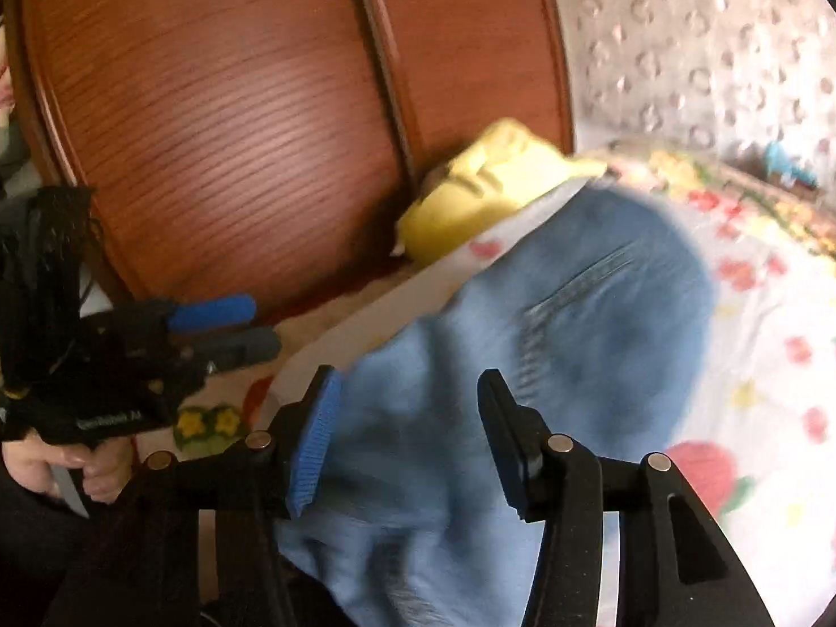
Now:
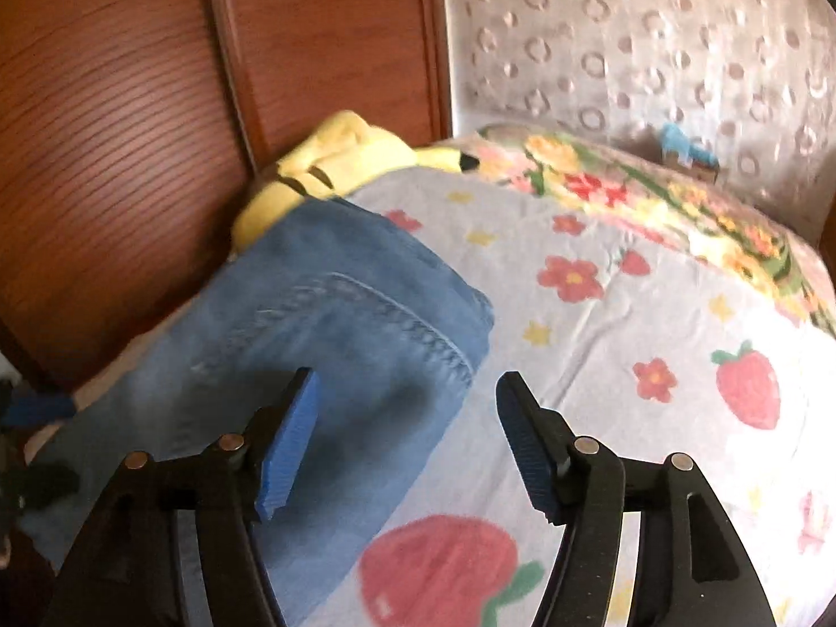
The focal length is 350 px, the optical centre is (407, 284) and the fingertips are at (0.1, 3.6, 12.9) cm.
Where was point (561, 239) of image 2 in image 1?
[725, 242]
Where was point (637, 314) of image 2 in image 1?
[784, 303]
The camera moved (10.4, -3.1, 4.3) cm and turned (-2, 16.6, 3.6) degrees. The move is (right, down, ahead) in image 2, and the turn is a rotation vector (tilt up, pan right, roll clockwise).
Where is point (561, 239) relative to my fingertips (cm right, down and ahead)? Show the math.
Same point in image 1: (725, 242)
Lens distortion: too large to triangulate
Depth ≈ 27.4 cm
Right of the camera ≈ 13.0 cm
Down from the camera ≈ -3.8 cm
From the fingertips = (right, down, depth) - fingertips = (13.0, -3.8, 27.4) - (0.1, 3.6, 12.9) = (12.9, -7.4, 14.5) cm
Between the fingers? no
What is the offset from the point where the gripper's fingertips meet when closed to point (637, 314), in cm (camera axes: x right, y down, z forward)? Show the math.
Same point in image 1: (784, 303)
Lens distortion: too large to triangulate
Depth ≈ 20.7 cm
Right of the camera ≈ 16.2 cm
Down from the camera ≈ 2.2 cm
From the fingertips = (right, down, depth) - fingertips = (16.2, 2.2, 20.7) - (0.1, 3.6, 12.9) = (16.1, -1.4, 7.8) cm
Between the fingers? no
